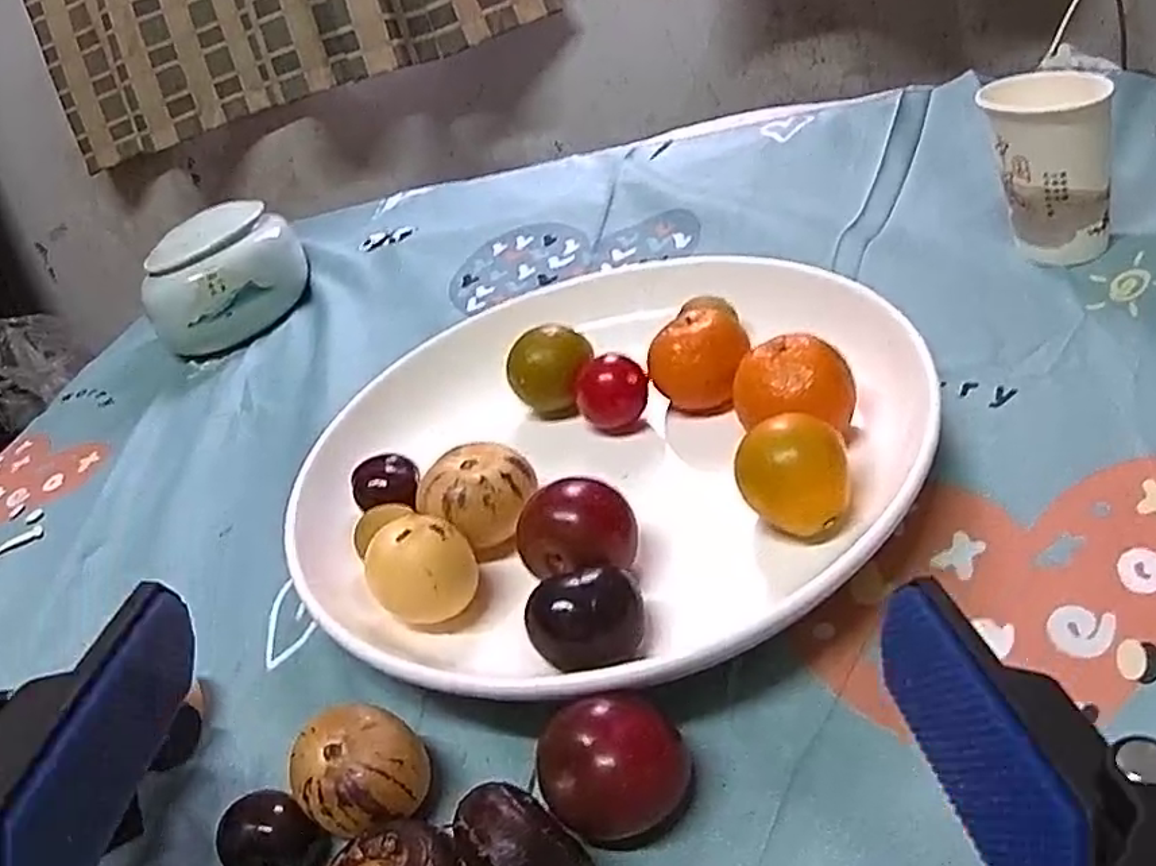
the yellow-orange tomato at (789, 467) z-depth - 25.4cm.
the yellow-orange tomato at (789, 467) aperture needed - 3.7cm.
the fruit at (617, 770) / the yellow-orange tomato at (789, 467) distance - 11.3cm.
